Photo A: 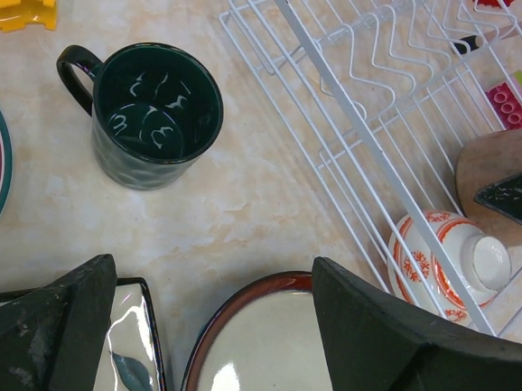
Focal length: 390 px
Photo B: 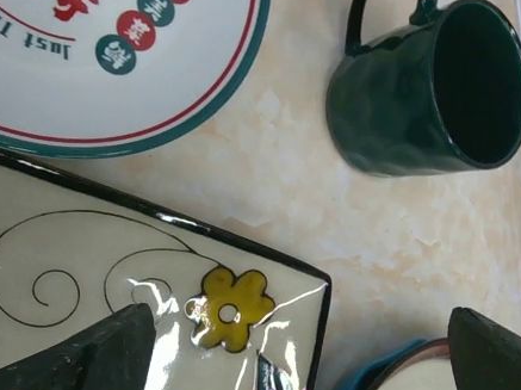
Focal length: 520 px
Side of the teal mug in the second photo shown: right.
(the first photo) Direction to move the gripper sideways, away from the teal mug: right.
